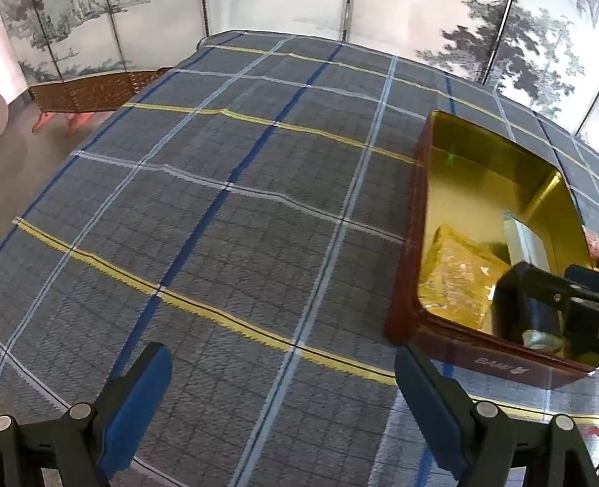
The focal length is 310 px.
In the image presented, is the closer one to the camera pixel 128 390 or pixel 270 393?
pixel 128 390

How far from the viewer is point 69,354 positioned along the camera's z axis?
164 millimetres

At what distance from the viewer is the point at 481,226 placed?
0.839 feet

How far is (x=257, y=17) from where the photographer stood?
0.862 metres

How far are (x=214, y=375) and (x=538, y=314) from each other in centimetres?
22.6

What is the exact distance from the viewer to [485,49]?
711mm

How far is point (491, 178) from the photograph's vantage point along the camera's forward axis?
0.974ft

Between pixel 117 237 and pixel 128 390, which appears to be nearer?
pixel 128 390

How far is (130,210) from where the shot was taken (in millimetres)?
241

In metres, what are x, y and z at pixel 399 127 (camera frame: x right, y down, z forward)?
(0.118, -0.136, 0.335)

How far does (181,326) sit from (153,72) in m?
1.364

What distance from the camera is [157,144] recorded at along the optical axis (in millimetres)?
295

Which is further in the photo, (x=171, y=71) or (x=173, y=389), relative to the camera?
(x=171, y=71)

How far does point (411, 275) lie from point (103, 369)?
20.5cm

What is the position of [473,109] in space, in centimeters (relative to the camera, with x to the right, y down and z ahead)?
(27.3, -21.3, 40.0)

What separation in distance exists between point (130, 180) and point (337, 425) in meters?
0.270

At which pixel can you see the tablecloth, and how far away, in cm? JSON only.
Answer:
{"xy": [194, 201], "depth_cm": 25.0}

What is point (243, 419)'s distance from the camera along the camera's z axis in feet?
0.511
